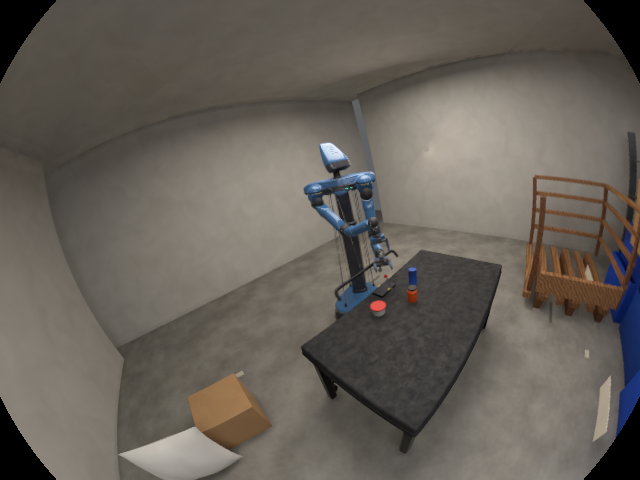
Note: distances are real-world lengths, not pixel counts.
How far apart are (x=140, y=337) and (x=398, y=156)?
6091 mm

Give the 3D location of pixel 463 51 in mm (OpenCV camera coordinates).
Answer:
(2177, -2860, 1816)

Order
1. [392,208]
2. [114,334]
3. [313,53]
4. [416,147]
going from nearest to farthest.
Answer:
[313,53] → [114,334] → [416,147] → [392,208]

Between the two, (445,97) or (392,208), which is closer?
(445,97)

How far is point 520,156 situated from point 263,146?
4.485 m

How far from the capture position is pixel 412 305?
1.303 meters

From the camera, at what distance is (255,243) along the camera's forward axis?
378.4 cm

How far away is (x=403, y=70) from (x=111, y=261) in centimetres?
588.0

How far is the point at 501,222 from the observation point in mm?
2864

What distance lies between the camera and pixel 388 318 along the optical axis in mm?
1259

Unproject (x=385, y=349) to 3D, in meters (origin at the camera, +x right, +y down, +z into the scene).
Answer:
(0.359, 0.600, 1.035)

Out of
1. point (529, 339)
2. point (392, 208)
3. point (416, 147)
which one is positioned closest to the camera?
point (529, 339)

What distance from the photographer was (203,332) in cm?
254.9

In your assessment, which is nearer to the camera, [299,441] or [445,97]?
[299,441]

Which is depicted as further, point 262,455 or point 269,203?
point 269,203

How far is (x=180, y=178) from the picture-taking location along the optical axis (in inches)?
110.56

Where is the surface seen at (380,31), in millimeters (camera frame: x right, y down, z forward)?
(698, -2406, 1571)

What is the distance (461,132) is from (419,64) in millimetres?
1400

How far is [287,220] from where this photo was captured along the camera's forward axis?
412.7cm

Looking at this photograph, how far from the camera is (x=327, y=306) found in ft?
8.684

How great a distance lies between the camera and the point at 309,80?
2910mm

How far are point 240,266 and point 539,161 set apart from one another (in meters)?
5.433

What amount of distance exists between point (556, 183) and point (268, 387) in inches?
186.61
